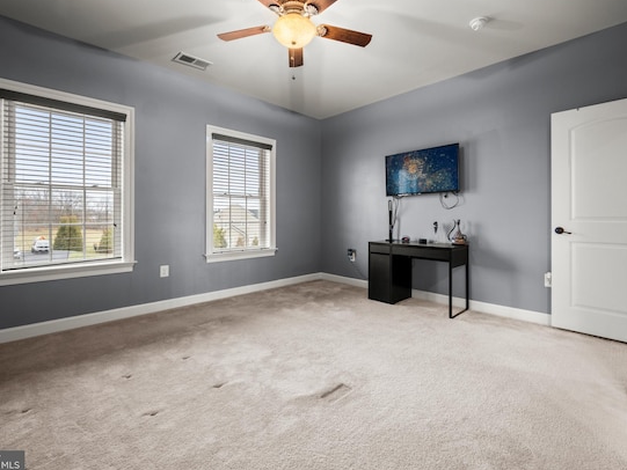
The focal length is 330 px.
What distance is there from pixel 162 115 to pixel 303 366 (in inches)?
123

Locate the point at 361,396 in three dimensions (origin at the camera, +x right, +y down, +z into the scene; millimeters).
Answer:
(283, 962, 1978)

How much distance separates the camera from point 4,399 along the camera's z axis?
76.6 inches

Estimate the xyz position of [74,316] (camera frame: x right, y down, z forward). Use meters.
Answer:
(-2.29, 0.78, 3.18)

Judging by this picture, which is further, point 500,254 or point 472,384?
point 500,254

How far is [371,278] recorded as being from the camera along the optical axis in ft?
13.8

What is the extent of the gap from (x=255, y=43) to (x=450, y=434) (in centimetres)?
345

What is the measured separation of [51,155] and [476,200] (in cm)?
433

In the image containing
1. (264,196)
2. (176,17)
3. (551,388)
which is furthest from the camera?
(264,196)

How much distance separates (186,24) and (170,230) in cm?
211

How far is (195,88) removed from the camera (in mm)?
3953

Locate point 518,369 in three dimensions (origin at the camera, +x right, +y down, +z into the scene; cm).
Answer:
(143, 94, 231)

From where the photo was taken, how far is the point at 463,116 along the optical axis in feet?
12.5

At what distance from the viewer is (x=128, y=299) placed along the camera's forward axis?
3.53 meters

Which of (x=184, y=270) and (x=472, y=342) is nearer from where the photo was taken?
(x=472, y=342)

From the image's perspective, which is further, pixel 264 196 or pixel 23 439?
pixel 264 196

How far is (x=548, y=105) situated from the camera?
10.4 feet

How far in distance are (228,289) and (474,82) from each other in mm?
3883

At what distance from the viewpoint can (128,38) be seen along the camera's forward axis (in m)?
3.08

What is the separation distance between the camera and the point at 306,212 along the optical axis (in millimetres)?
5366

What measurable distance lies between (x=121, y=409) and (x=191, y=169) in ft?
9.12

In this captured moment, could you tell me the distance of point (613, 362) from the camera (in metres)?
2.40

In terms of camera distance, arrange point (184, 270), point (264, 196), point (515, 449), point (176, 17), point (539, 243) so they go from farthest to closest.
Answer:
1. point (264, 196)
2. point (184, 270)
3. point (539, 243)
4. point (176, 17)
5. point (515, 449)
